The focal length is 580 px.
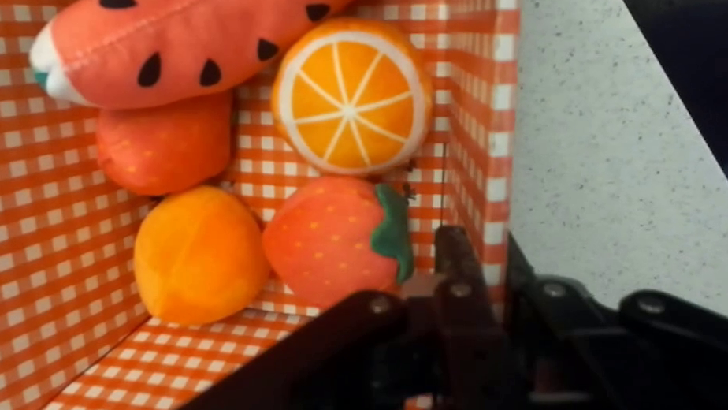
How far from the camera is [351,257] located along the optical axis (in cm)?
19.9

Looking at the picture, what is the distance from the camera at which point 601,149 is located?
0.875ft

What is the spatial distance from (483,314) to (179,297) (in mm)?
142

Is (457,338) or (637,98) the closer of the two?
(457,338)

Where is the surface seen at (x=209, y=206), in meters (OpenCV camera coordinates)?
(-0.063, 0.000, 0.235)

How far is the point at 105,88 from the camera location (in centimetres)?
17.8

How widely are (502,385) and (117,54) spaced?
0.478 feet

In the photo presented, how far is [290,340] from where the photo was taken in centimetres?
11.0

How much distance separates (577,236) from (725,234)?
6.8 cm

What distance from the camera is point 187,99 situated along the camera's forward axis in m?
0.22

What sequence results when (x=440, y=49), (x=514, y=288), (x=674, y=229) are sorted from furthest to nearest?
(x=674, y=229) → (x=440, y=49) → (x=514, y=288)

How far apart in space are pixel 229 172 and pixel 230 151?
0.01m

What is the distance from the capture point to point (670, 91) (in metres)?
0.25

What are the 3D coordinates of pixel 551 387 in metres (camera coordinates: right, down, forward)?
(0.037, 0.036, 0.113)

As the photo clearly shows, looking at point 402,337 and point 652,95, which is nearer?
point 402,337

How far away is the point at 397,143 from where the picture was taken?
0.19 meters

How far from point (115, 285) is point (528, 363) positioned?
0.591 feet

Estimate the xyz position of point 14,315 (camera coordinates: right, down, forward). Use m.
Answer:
(-0.119, 0.038, 0.198)

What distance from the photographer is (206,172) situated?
23.8 cm

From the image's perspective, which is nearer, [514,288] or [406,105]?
[514,288]

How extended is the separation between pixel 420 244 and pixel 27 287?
0.15 metres

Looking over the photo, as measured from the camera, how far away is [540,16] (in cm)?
24.7

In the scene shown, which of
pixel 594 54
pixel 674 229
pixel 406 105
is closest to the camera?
pixel 406 105
